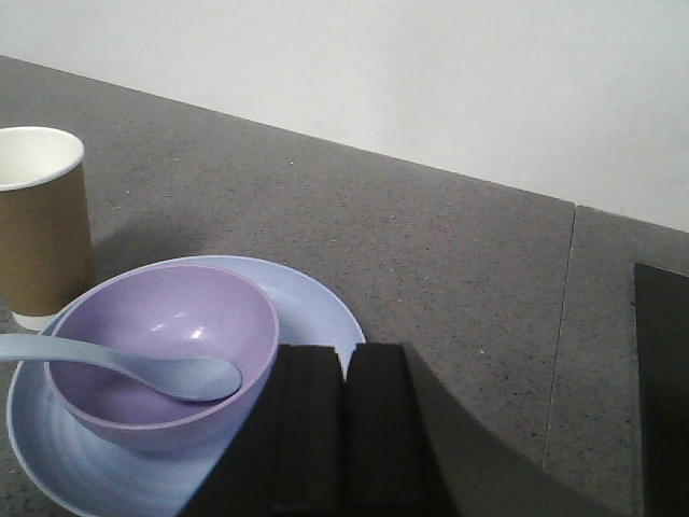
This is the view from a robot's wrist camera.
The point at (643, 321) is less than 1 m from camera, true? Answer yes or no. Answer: Yes.
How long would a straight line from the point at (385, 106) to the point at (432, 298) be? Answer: 0.296 m.
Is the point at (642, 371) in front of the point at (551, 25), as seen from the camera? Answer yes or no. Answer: Yes.
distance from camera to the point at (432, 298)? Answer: 0.461 m.
